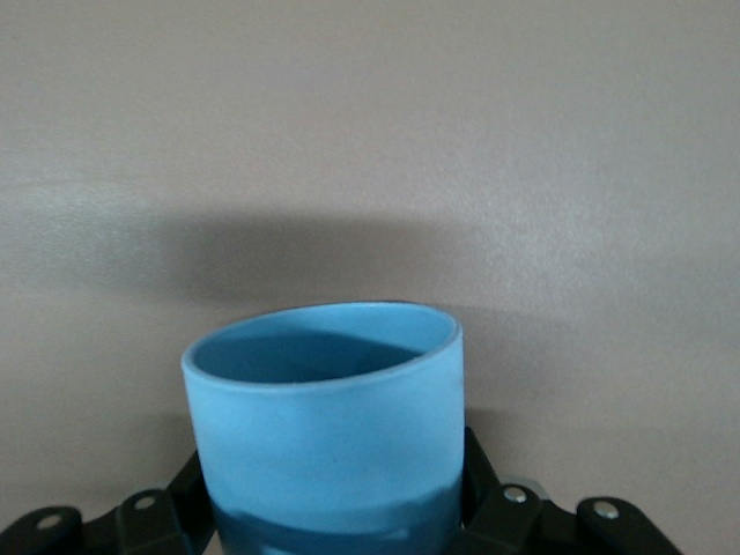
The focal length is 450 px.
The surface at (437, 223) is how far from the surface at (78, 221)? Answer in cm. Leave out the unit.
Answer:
13.6
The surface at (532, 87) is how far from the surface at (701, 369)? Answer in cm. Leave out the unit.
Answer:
11.7
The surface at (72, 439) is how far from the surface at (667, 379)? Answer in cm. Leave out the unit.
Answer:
22.6
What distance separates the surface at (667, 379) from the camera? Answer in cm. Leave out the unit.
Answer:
15.9
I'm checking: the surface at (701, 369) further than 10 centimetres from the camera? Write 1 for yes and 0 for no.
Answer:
1
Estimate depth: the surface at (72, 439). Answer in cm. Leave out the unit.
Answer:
17.4
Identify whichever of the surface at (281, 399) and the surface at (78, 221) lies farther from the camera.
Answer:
surface at (78, 221)
